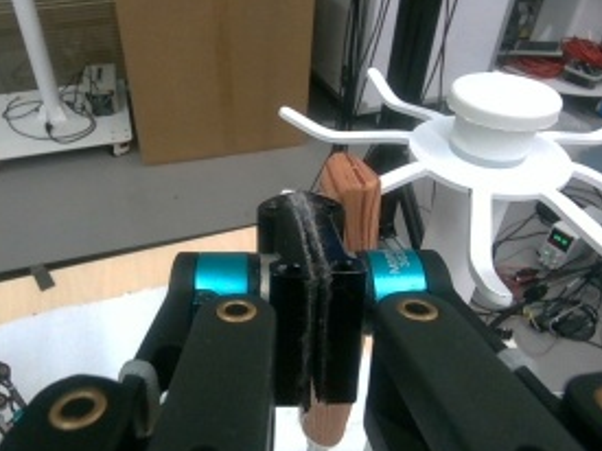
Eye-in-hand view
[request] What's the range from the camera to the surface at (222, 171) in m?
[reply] 1.94
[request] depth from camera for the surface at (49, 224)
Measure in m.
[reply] 1.64
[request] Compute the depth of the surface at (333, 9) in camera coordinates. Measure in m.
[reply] 2.11
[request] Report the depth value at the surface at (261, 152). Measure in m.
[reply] 2.06
